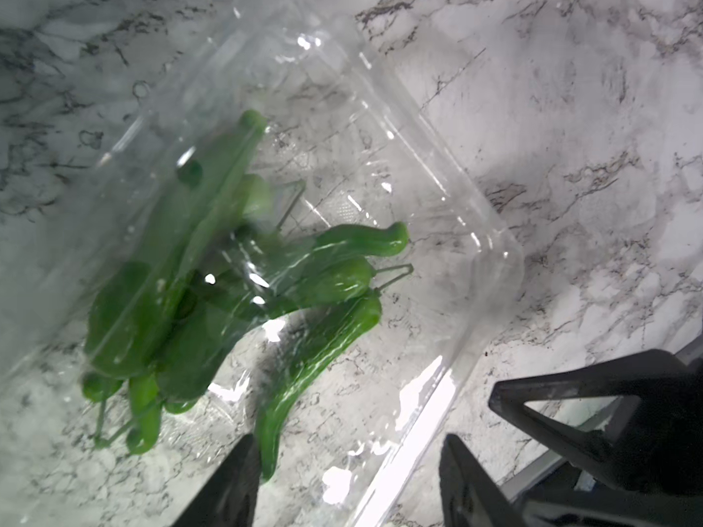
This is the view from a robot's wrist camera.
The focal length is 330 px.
Question: How far off is the spot at pixel x=90, y=339 from whoever took this picture in mm? Number only.
Answer: 107

Question: Check if the spot at pixel x=298, y=509 is closer to camera than the spot at pixel x=314, y=167. Return a boolean.
Answer: false

Question: distance camera the spot at pixel x=567, y=340
In mm, please. Number only.
Answer: 273

Question: Measure how far the spot at pixel x=567, y=340 and the spot at pixel x=584, y=345 are from each other. In mm, please. Number only.
Answer: 27

